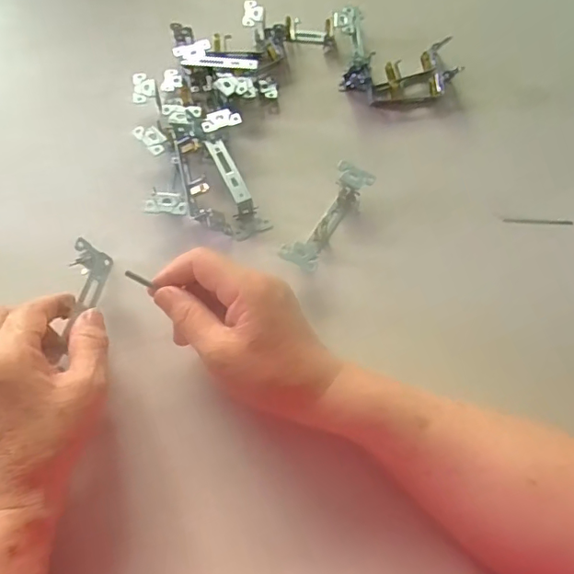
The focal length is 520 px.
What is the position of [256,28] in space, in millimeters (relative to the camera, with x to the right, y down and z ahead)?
(-29, -244, 488)

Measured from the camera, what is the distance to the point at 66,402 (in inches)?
11.95

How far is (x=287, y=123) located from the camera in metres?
0.48

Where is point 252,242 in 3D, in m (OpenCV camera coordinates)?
(-0.029, -0.037, 0.429)

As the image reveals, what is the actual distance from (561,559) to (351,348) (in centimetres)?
18.7

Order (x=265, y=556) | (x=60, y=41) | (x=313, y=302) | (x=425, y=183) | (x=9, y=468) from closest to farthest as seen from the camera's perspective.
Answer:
(x=9, y=468)
(x=265, y=556)
(x=313, y=302)
(x=425, y=183)
(x=60, y=41)

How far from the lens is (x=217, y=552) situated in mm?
337

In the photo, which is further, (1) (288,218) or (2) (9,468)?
(1) (288,218)

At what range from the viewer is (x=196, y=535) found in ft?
1.12

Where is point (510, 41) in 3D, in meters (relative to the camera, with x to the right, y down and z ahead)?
(0.228, -0.250, 0.527)

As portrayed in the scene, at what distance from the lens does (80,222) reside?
44.3 cm

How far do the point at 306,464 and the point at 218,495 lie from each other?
0.207ft

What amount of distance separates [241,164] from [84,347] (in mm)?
213

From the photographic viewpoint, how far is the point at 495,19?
545 millimetres

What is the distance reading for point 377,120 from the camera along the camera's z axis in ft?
1.58

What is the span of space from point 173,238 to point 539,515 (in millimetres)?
321

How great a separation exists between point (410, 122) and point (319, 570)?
1.247ft

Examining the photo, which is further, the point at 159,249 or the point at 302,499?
the point at 159,249

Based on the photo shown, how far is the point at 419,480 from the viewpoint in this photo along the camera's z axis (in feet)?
1.08

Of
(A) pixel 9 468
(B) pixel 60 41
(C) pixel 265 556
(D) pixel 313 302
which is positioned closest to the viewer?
(A) pixel 9 468

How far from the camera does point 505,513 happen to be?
0.31 m

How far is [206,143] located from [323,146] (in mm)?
106

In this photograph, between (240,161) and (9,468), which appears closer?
(9,468)
